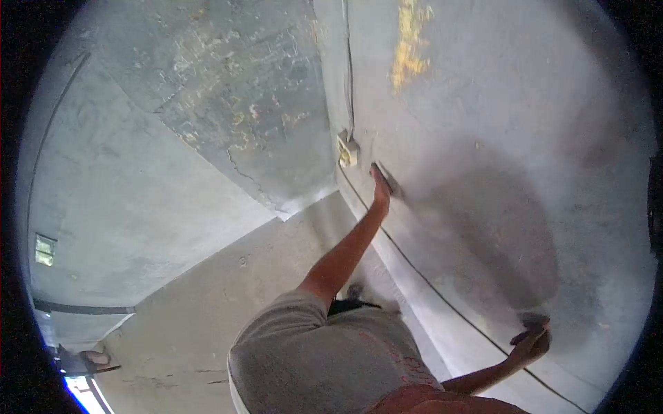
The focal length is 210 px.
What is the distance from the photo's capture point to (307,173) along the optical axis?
1.12 meters

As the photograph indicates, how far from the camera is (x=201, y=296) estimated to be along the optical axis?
131.2 cm

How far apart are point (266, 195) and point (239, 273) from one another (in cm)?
72.1

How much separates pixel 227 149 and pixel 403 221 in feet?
2.15

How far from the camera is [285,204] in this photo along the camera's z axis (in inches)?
52.06

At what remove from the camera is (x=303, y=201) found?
142.3cm

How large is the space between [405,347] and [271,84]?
29.16 inches

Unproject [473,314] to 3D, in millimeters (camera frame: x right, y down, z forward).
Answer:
(370, 305, 448)

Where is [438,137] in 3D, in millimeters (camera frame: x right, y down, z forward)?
(158, -110, 306)

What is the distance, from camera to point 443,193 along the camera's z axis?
0.38 metres

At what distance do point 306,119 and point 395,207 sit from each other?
0.46 m

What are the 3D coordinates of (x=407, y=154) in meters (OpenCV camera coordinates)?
(0.142, -0.108, 0.427)

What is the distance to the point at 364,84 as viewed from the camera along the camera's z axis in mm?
425

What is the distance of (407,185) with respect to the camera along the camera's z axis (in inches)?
19.95

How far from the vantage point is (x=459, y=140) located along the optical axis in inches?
10.46

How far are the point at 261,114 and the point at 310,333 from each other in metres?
0.64

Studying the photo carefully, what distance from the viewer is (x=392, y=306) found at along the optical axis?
1398mm
